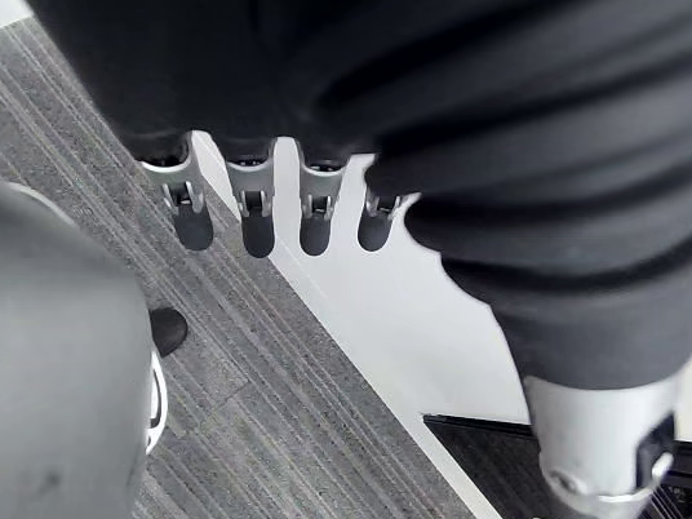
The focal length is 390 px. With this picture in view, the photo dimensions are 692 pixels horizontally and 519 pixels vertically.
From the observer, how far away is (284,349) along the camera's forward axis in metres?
0.692

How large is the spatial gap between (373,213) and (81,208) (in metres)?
0.696

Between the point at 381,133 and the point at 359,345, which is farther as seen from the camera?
the point at 359,345

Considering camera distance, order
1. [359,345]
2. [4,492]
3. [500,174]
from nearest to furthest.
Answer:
1. [500,174]
2. [4,492]
3. [359,345]

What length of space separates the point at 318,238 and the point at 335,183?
2.9 cm

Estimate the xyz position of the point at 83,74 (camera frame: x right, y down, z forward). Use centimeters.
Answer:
(-5.2, -3.6, 8.1)

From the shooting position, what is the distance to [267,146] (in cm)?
12.4

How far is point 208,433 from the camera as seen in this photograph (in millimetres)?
627

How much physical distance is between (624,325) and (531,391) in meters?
0.029

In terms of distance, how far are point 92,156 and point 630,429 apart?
0.825 metres

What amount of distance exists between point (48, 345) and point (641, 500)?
0.178 m

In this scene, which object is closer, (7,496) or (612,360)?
(612,360)

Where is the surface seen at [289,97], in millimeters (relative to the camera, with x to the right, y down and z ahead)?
(-10, -29, 73)

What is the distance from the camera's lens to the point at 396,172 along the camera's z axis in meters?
0.070

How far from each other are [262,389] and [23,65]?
2.321 feet

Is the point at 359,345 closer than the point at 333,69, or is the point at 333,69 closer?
the point at 333,69

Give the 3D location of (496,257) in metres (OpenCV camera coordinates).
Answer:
(0.026, 0.000, 0.067)

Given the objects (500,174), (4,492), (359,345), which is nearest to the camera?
(500,174)

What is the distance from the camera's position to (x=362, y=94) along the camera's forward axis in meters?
0.065

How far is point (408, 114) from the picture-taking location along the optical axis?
62 millimetres

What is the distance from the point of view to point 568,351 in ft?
0.227

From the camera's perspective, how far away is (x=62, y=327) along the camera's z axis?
14.0cm

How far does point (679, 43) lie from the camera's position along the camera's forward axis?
0.048 meters
